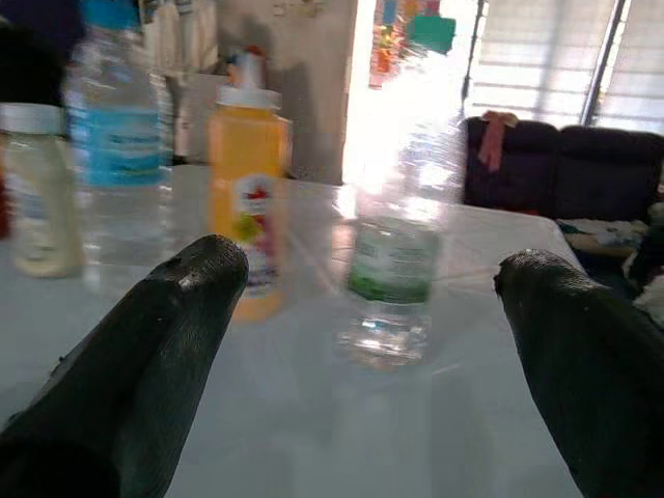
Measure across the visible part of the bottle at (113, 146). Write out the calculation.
Actual size ≈ 7.4 cm
Edge pixels: (74, 151), (171, 141)
Size in pixels = √((171 - 74)² + (151 - 141)²) = 98 px
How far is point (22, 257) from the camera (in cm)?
34.0
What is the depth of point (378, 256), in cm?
24.3
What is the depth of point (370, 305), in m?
0.253
